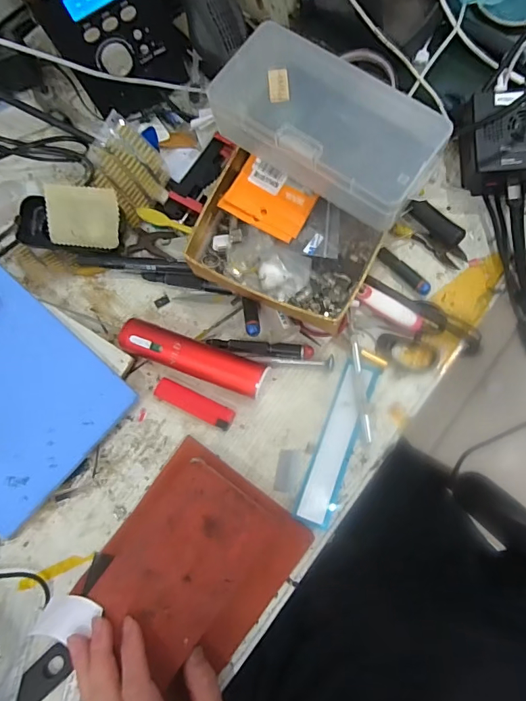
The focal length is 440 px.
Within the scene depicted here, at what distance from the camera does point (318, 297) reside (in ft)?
1.314

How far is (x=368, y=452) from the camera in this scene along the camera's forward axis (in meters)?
0.405

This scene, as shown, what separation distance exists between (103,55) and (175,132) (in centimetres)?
9.3

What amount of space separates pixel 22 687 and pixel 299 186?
1.652ft

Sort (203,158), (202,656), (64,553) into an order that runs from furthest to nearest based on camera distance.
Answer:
(203,158) → (64,553) → (202,656)

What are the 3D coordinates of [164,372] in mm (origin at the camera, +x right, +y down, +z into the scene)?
(-95, 24, 450)

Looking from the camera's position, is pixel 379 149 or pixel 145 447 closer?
pixel 379 149

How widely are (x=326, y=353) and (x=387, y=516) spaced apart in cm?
23.7

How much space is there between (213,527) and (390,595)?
10.17 inches

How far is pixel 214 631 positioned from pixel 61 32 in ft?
1.752

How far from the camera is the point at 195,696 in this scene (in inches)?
13.81

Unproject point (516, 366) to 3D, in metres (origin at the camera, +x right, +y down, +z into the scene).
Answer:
(0.651, 0.042, 1.085)

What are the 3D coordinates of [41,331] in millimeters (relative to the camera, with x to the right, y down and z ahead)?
(-214, -17, 453)

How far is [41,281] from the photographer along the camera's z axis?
1.600ft

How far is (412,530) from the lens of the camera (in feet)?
1.670

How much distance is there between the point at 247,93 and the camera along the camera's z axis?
374 millimetres

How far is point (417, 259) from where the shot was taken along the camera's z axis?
17.32 inches

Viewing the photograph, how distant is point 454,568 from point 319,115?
485 millimetres

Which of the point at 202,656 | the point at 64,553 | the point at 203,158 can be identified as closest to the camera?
the point at 202,656

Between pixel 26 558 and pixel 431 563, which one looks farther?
pixel 431 563

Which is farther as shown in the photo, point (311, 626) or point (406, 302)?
point (311, 626)

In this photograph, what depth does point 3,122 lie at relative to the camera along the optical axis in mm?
514

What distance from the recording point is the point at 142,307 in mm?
472
